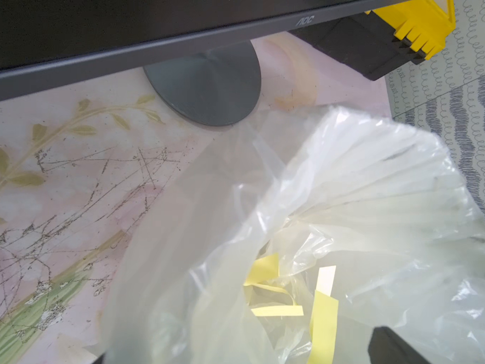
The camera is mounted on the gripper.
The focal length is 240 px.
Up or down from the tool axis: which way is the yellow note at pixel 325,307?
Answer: It's down in the gripper's frame.
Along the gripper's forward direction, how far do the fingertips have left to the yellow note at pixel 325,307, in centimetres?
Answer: Around 10.9 centimetres to go.
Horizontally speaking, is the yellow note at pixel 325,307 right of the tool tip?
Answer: yes
